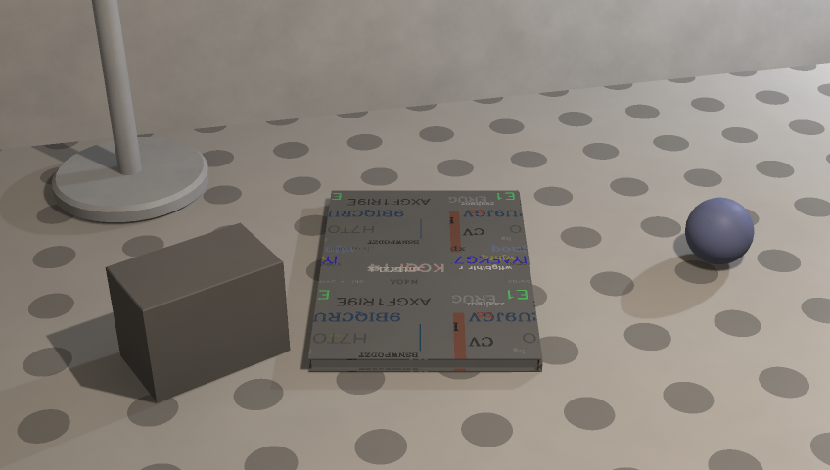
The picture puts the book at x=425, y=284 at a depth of 71.8 centimeters.
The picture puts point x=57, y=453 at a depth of 60.4 centimeters.
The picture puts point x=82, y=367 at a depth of 66.5 centimeters.
